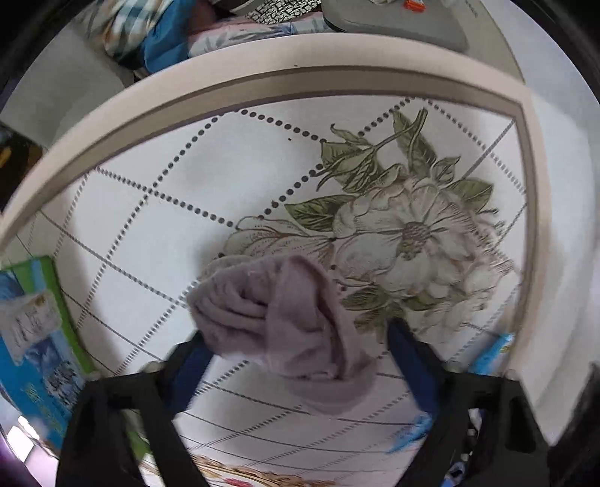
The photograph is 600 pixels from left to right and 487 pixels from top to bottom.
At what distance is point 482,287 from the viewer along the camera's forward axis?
0.118 m

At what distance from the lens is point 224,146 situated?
9.6cm

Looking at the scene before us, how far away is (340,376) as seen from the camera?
0.098 m

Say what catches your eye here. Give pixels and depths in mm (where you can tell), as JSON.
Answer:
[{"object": "grey cushion", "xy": [394, 22]}, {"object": "crumpled mauve soft cloth", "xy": [284, 321], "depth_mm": 94}]

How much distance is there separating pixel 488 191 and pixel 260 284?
143 millimetres

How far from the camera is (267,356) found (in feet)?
0.304

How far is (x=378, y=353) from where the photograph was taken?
0.412 ft

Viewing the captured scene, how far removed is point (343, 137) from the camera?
9.7 cm

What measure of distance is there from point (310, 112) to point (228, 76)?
4.7 cm

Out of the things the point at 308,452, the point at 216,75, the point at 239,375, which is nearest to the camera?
the point at 216,75

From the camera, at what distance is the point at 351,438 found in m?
0.148

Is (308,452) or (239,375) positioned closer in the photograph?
(239,375)

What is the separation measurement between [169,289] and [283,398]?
0.327 feet

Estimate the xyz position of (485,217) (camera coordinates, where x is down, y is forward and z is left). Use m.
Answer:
(-0.023, 0.107, -0.113)

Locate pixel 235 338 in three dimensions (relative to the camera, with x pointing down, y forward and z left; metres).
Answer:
(0.037, 0.093, 0.029)

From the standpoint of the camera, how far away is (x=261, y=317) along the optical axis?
0.096 metres

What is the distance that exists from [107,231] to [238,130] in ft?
0.322
